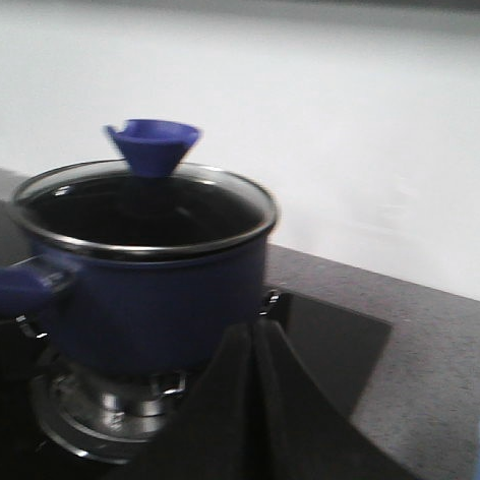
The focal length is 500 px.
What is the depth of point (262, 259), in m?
0.33
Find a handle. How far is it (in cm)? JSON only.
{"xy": [24, 287], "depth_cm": 26.3}
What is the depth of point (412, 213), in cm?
52.7
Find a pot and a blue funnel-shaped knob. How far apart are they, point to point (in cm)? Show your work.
Pot: at (148, 243), depth ≈ 27.7 cm
Blue funnel-shaped knob: at (154, 144), depth ≈ 30.4 cm
Gap across the image ≈ 5.9 cm
Depth gap = 30.4 − 27.7 = 2.7 cm
Total distance = √(gap across the image² + depth gap²) = √(5.9² + 2.7²) = 6.5 cm
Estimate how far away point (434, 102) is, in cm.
48.1
